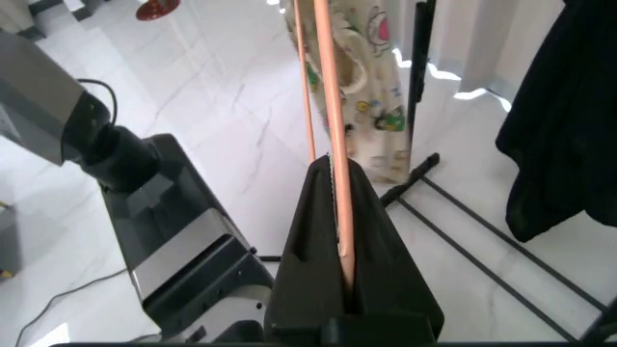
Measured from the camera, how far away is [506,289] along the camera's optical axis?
3.254 feet

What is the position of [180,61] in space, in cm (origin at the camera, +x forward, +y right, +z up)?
(215.8, -86.2, 77.7)

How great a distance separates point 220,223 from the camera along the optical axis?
417 mm

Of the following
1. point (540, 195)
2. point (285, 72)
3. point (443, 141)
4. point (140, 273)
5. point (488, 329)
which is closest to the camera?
point (140, 273)

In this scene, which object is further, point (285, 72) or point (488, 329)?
point (285, 72)

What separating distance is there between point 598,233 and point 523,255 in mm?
257

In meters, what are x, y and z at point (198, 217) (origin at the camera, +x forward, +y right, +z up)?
(0.431, -0.148, -0.062)

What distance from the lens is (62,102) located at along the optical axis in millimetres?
349

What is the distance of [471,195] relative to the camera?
3.945 feet

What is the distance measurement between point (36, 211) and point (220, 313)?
172.9 cm

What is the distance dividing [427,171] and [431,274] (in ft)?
1.422

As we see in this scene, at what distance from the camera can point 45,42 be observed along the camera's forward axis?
2.787 meters

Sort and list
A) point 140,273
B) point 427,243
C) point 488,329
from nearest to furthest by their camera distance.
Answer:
point 140,273 → point 488,329 → point 427,243

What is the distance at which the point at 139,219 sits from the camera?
45.3 centimetres

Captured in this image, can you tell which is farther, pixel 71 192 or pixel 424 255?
pixel 71 192

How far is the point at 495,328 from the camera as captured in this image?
3.086 feet

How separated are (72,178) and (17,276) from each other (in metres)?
0.506

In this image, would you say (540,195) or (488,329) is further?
(488,329)

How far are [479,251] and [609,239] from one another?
404mm

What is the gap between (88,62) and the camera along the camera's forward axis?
2410 millimetres

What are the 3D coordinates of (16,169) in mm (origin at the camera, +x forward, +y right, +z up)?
(1807, -1689, 20)

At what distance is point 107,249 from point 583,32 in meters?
1.631

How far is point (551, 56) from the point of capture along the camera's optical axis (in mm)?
571
